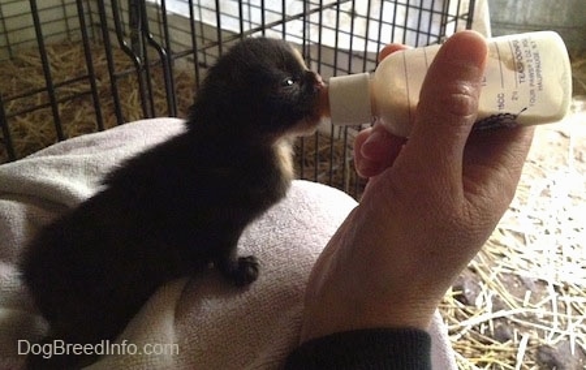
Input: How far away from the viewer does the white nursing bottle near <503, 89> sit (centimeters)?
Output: Around 45.3 centimeters.
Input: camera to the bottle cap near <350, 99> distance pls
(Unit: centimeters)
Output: Estimated at 47.6 centimeters.
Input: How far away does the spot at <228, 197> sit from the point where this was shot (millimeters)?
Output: The depth is 551 millimeters.
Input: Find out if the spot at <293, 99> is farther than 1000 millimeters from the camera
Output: nope
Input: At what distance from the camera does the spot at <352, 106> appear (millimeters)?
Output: 476 millimeters, roughly.
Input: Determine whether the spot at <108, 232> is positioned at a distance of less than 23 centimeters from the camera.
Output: nope
